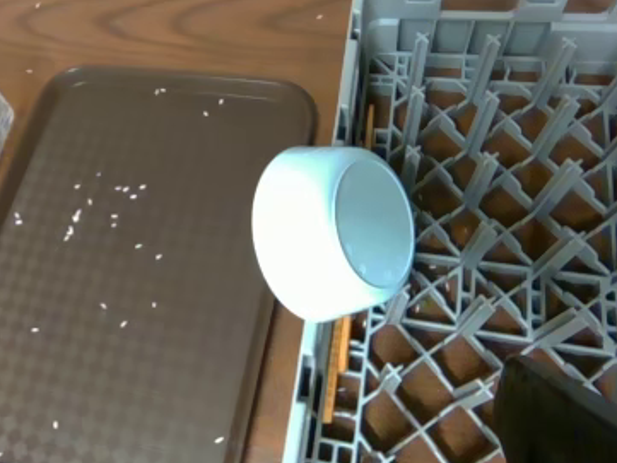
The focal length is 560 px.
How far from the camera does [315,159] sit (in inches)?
13.54

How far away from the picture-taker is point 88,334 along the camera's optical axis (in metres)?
0.473

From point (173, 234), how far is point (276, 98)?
0.172 m

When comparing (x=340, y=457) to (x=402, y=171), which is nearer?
(x=340, y=457)

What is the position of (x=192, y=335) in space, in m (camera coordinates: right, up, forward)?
(-0.100, -0.089, 0.469)

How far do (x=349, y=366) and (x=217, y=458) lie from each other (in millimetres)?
125

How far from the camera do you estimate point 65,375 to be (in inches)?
18.12

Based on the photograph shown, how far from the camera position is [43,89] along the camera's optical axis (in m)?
0.570

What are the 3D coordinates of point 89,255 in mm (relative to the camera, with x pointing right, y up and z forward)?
(-206, -23, 501)

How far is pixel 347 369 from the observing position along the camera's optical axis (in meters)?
0.441

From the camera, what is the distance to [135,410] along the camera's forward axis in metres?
0.448

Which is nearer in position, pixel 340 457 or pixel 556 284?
pixel 340 457

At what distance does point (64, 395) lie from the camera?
45.4cm

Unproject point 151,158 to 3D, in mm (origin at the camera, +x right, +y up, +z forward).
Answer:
(-157, 73, 535)

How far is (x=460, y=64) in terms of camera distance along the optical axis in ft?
1.777

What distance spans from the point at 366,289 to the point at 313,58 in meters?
0.313

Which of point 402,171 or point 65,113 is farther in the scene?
point 65,113

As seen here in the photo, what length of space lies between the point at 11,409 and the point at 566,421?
19.11 inches

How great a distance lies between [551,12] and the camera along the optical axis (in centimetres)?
48.6

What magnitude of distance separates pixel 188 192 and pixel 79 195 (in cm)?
11.4

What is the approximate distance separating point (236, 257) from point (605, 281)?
0.936 feet

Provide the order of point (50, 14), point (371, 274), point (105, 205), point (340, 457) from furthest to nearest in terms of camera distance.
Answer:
point (50, 14) > point (105, 205) > point (340, 457) > point (371, 274)

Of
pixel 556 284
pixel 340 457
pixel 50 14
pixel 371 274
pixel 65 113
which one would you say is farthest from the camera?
pixel 50 14
